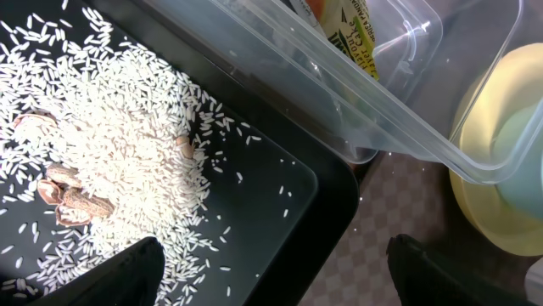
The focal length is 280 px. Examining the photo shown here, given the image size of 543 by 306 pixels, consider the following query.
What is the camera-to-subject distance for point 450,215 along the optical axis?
244mm

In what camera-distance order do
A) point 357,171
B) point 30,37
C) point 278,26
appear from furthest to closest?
point 357,171
point 30,37
point 278,26

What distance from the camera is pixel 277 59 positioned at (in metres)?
0.14

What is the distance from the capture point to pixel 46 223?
16.3cm

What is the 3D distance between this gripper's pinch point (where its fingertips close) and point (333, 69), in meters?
0.07

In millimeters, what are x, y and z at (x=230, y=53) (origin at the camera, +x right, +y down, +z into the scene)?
(-26, -60, 164)

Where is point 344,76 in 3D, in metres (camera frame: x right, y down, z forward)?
(0.027, -0.029, 0.104)

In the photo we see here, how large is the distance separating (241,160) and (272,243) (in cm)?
6.6

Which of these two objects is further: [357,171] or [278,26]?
[357,171]

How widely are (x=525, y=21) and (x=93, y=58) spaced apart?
0.35 m

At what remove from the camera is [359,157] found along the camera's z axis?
209 mm

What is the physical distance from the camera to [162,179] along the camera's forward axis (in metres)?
0.18

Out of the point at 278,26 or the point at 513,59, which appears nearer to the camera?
the point at 278,26

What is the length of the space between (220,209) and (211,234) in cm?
1.8

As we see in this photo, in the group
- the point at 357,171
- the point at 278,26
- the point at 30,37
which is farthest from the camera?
the point at 357,171

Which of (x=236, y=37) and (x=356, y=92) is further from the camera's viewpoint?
(x=236, y=37)

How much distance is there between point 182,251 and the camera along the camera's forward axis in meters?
0.19

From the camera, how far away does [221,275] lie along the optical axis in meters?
0.19

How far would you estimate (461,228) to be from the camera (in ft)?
0.81

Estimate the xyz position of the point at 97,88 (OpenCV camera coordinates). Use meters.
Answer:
(-0.107, -0.040, 0.167)

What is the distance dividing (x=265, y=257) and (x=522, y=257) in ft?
0.86

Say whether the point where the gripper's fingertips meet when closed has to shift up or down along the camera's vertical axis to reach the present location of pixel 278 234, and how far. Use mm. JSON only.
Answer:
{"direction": "down", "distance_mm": 25}

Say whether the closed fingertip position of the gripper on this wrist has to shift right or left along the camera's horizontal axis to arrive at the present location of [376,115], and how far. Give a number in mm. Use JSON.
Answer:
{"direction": "right", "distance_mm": 45}

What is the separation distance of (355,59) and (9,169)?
22.2 cm

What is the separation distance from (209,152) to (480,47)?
7.39 inches

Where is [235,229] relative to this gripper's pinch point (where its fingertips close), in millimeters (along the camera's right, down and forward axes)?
(-26, 19, 100)

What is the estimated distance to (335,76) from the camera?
0.343ft
